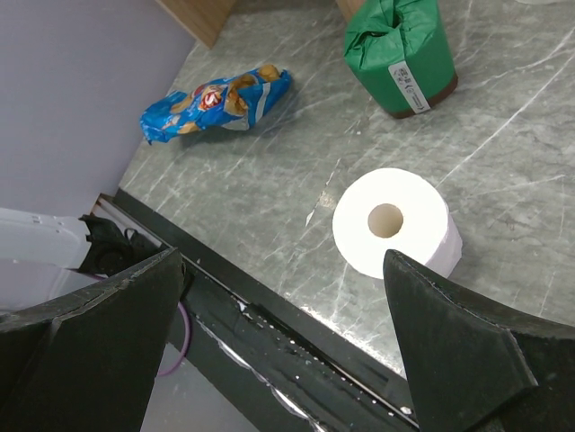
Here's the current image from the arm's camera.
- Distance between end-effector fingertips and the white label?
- 335mm.
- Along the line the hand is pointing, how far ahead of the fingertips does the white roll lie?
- 133mm.
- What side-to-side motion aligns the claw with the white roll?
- Right 97mm.
